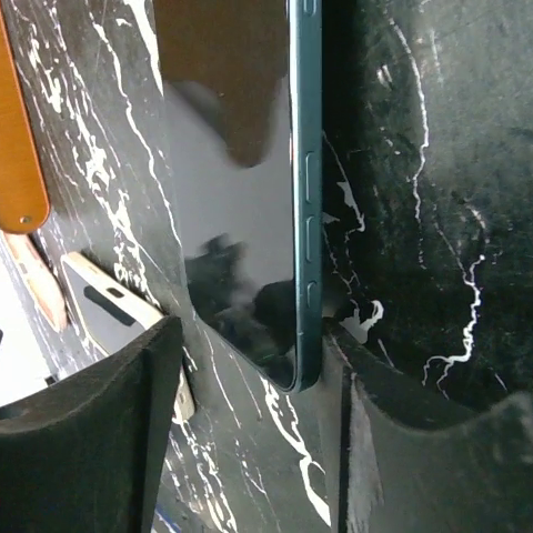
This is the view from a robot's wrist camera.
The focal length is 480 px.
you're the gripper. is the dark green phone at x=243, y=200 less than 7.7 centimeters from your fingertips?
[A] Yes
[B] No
[A]
